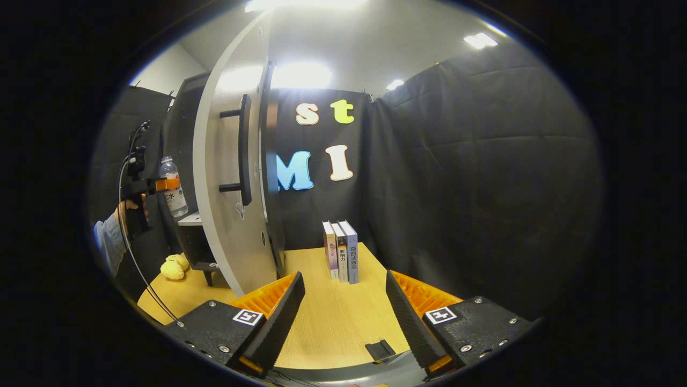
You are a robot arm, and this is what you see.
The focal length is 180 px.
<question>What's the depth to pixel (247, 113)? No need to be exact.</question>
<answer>0.16 metres</answer>
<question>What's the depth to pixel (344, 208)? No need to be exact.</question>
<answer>1.23 metres</answer>
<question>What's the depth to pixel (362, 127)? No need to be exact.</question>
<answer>1.32 metres</answer>
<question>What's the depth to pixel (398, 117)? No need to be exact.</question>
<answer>1.01 metres</answer>
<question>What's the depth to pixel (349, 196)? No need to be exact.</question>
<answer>1.24 metres</answer>
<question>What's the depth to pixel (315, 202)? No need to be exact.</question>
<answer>1.18 metres</answer>
